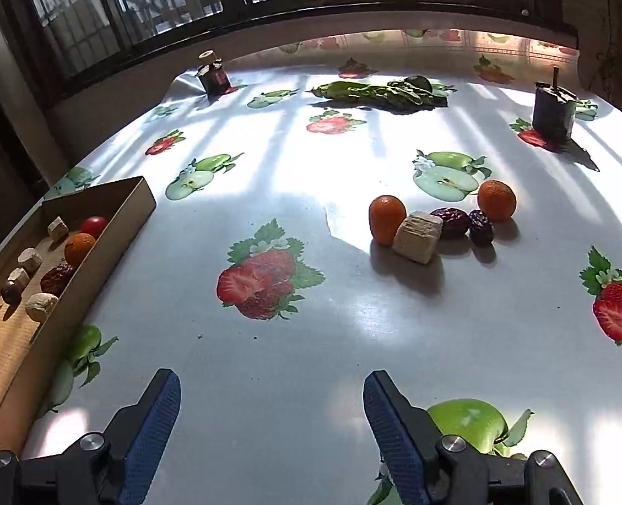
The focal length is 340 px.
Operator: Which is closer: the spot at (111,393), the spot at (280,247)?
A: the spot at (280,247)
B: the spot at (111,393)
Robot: B
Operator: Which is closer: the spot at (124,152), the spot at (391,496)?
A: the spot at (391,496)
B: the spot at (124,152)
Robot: A
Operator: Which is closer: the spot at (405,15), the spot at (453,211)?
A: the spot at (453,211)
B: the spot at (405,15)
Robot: A
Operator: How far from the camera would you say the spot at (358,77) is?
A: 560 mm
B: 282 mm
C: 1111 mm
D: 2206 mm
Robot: A
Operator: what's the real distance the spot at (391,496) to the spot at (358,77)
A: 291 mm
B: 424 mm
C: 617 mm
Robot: C
